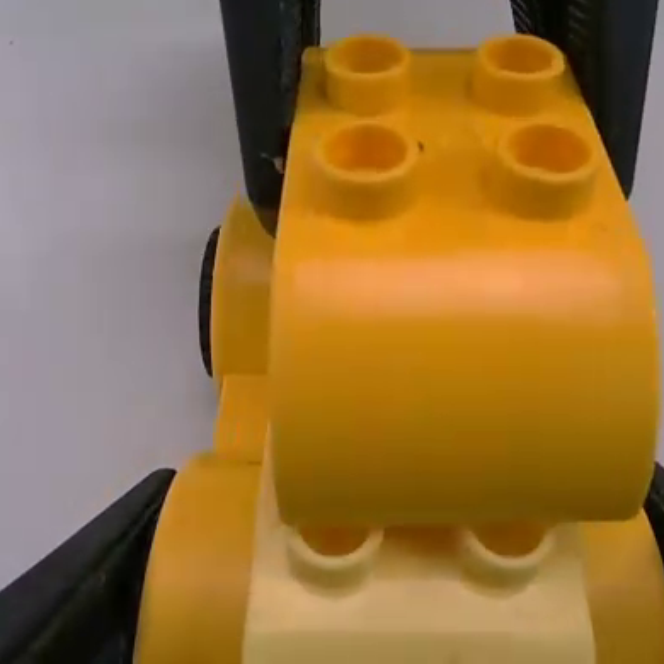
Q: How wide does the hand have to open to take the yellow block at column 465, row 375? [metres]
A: 0.032 metres
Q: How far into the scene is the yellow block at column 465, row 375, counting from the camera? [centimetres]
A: 5.5 centimetres from the camera.
